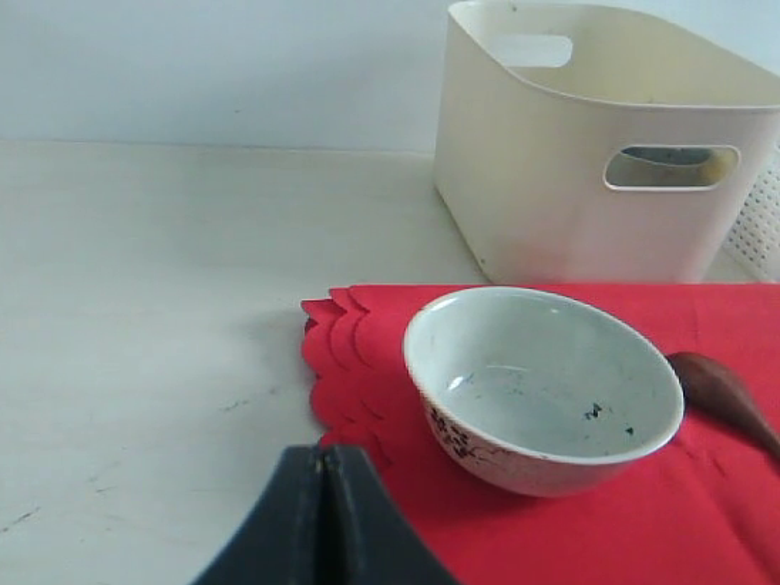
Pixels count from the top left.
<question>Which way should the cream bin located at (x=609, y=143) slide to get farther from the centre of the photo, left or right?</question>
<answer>Right.</answer>
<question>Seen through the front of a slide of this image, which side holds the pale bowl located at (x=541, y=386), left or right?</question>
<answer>Right.</answer>
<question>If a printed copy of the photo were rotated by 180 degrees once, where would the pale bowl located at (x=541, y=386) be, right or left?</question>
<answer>Left.</answer>
